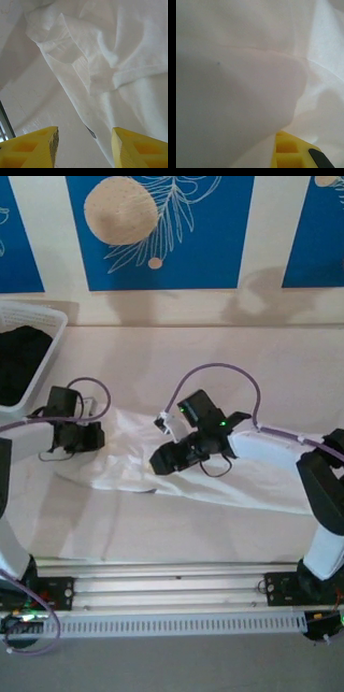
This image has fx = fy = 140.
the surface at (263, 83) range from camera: 3.9 inches
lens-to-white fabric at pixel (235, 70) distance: 3.6 inches
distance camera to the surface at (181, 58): 3.1 inches
